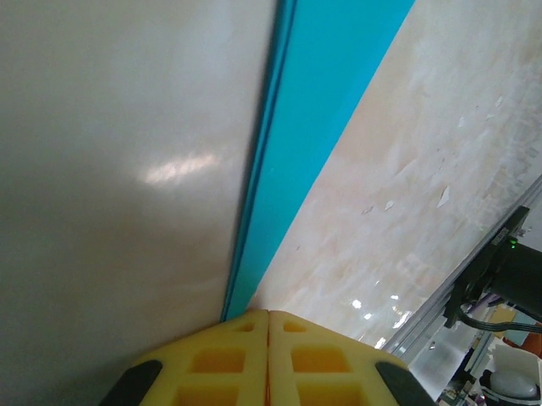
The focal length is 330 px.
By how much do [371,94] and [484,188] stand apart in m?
0.189

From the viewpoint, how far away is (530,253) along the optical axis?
34.1 centimetres

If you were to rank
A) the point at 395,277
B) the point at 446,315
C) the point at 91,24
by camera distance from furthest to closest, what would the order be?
the point at 446,315 > the point at 395,277 > the point at 91,24

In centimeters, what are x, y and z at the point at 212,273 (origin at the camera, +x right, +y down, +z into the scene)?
(-1.2, 1.5, 7.4)

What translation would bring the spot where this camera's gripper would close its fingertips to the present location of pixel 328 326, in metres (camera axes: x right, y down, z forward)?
(0.024, 0.014, 0.039)

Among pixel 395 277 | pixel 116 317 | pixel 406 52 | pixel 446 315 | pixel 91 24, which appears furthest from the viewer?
pixel 446 315

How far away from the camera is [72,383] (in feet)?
0.197

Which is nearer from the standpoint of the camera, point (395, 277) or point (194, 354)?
point (194, 354)

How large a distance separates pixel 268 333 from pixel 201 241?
0.028 meters

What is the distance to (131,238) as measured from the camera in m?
0.057

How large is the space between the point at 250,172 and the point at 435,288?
0.233 metres

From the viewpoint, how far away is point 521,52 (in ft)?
0.533

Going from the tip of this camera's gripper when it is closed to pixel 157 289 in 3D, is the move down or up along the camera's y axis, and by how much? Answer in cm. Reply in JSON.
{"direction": "up", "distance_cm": 1.8}

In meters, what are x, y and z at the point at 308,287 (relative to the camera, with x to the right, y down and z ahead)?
(0.014, 0.026, 0.108)

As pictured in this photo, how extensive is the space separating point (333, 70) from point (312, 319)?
0.085 m

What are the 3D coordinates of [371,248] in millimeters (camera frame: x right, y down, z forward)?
(42, 17, 131)

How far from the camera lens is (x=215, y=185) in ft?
0.212

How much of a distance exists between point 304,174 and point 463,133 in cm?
11.2

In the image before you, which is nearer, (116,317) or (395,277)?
(116,317)

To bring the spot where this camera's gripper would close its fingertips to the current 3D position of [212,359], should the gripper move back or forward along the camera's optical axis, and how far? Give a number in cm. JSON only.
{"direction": "back", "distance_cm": 2.1}

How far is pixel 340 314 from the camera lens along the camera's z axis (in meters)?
0.135

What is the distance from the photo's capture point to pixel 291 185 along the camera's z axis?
7.8cm

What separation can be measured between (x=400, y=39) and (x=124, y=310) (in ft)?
0.304

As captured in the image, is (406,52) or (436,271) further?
(436,271)

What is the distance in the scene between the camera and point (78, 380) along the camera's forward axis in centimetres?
6.1

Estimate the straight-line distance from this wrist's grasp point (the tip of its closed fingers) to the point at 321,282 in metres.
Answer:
0.027

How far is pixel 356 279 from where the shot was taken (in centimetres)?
13.3
